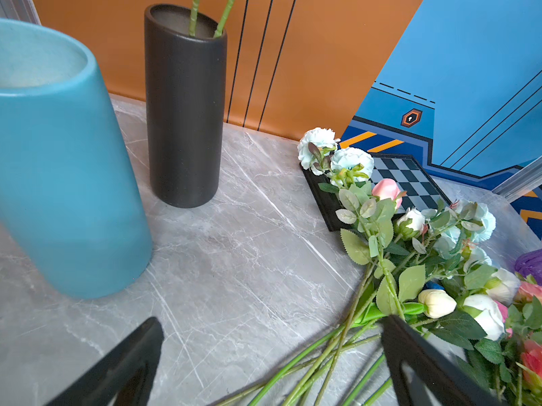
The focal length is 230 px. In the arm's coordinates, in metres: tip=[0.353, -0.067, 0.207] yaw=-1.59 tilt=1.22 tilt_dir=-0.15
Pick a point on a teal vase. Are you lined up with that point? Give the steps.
Teal vase: at (42, 158)
Where the gripper would land if it went straight down: (214, 379)
Error right in the image ≈ -0.124 m
Error up in the image ≈ 0.070 m
Image right, in the arm's axes = (cos(yaw), sin(yaw)) = (cos(-1.59), sin(-1.59)) = (-0.019, -1.000)
Image up, in the arm's axes = (-sin(yaw), cos(yaw)) = (1.000, -0.019)
Move = error right × image right + error up × image up = -0.124 × (-0.019, -1.000) + 0.070 × (1.000, -0.019) = (0.072, 0.123) m
New position = tip + move = (0.353, -0.067) + (0.072, 0.123) = (0.425, 0.056) m
Length of the move = √(0.072² + 0.123²) = 0.143 m
Lined up (within 0.02 m)? 0.143 ≥ 0.02, so no
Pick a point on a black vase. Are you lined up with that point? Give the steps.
Black vase: at (185, 61)
Where the gripper would land if it went straight down: (214, 379)
Error right in the image ≈ -0.083 m
Error up in the image ≈ 0.191 m
Image right, in the arm's axes = (cos(yaw), sin(yaw)) = (cos(-1.59), sin(-1.59)) = (-0.019, -1.000)
Image up, in the arm's axes = (-sin(yaw), cos(yaw)) = (1.000, -0.019)
Move = error right × image right + error up × image up = -0.083 × (-0.019, -1.000) + 0.191 × (1.000, -0.019) = (0.193, 0.079) m
New position = tip + move = (0.353, -0.067) + (0.193, 0.079) = (0.546, 0.012) m
Length of the move = √(0.193² + 0.079²) = 0.209 m
Lined up (within 0.02 m)? 0.209 ≥ 0.02, so no
